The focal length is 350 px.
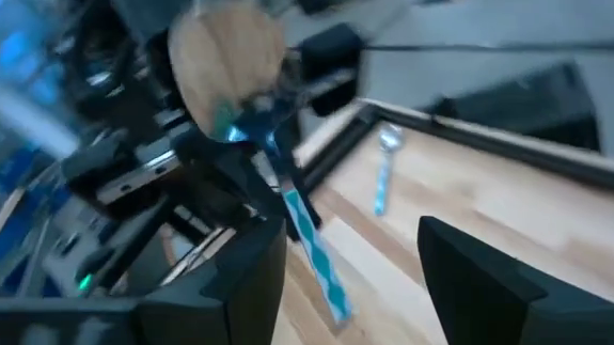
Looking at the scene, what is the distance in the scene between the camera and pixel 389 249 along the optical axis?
518mm

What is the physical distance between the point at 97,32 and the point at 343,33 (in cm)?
17.2

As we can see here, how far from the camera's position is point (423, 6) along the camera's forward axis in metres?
3.328

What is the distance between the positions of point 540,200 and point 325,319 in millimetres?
337

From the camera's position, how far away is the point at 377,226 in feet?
1.842

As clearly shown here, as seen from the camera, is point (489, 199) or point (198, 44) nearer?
point (198, 44)

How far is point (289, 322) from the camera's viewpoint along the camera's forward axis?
0.538 metres

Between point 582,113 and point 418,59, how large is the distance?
82.60 inches

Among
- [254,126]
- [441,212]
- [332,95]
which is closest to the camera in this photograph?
[254,126]

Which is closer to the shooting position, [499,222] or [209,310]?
[209,310]

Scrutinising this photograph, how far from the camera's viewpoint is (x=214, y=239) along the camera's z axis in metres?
0.812

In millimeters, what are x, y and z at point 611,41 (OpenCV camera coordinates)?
(1560, -674, 1681)

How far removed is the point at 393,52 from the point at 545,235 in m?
2.933

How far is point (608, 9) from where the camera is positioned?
1.842m

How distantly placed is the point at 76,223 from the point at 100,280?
50.3cm

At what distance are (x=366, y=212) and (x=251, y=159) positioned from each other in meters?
0.430

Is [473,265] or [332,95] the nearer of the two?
[473,265]

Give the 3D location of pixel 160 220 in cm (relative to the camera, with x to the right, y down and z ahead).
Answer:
(-44.1, 14.6, 106.2)

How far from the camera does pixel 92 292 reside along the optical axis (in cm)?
92.1

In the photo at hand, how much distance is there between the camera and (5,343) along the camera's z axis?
3.6 cm

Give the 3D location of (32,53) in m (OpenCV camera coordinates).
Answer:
(-0.779, -0.337, 1.010)

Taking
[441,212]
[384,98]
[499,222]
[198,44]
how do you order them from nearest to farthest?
[198,44] → [499,222] → [441,212] → [384,98]

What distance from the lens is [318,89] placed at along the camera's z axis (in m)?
0.224
